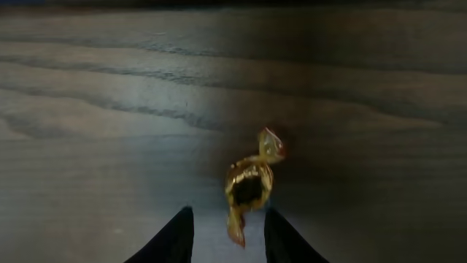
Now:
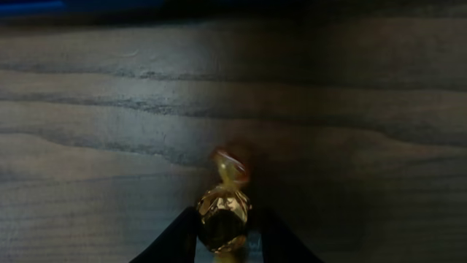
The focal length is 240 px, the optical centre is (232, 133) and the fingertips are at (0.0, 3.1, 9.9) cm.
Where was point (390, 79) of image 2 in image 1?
[375, 60]
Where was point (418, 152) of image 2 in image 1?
[398, 123]
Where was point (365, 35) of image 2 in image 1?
[355, 23]
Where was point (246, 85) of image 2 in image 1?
[257, 62]
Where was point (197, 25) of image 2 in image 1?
[218, 10]
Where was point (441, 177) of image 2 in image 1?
[416, 146]
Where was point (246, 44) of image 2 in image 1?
[259, 28]
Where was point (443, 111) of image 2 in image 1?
[420, 89]
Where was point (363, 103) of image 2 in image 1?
[353, 80]
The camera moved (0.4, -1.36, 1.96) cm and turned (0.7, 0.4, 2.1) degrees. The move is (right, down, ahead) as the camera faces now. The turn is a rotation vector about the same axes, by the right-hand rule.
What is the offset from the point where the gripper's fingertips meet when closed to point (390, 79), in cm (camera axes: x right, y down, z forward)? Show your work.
In image 1: (375, 60)
Lens distortion: small
Without the rotation = (375, 60) rotated by (-0.7, -0.4, -2.1) degrees = (370, 58)
Disparity in y = 58 − 79 = -21 px
Pixels from centre = 58 − 133 = -75 px
Depth = (focal length × move down − pixels from centre × move ahead) ÷ disparity = (240 × (-1.36) − (-75) × 1.96) ÷ (-21) = (-326.4 − (-147)) ÷ (-21) = -179.4 ÷ (-21) = 8.5 cm
Right of the camera = (x − centre x) × depth ÷ focal length = (390 − 232) × 8.5 ÷ 240 = 5.6 cm
Down from the camera = (y − centre y) × depth ÷ focal length = (79 − 133) × 8.5 ÷ 240 = -1.9 cm
Offset = (right, down, depth) − fingertips = (5.6, -1.9, 8.5) − (0.0, 3.1, 9.9) = (5.6, -5.0, -1.4) cm
Between the fingers? no
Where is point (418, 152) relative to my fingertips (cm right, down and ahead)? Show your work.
In image 1: (398, 123)
Lens distortion: small
Without the rotation = (398, 123) rotated by (-0.7, -0.4, -2.1) degrees = (395, 120)
Disparity in y = 120 − 152 = -32 px
Pixels from centre = 120 − 133 = -13 px
Depth = (focal length × move down − pixels from centre × move ahead) ÷ disparity = (240 × (-1.36) − (-13) × 1.96) ÷ (-32) = (-326.4 − (-25.48)) ÷ (-32) = -300.92 ÷ (-32) = 9.4 cm
Right of the camera = (x − centre x) × depth ÷ focal length = (418 − 232) × 9.4 ÷ 240 = 7.3 cm
Down from the camera = (y − centre y) × depth ÷ focal length = (152 − 133) × 9.4 ÷ 240 = 0.7 cm
Offset = (right, down, depth) − fingertips = (7.3, 0.7, 9.4) − (0.0, 3.1, 9.9) = (7.3, -2.4, -0.5) cm
Between the fingers? no
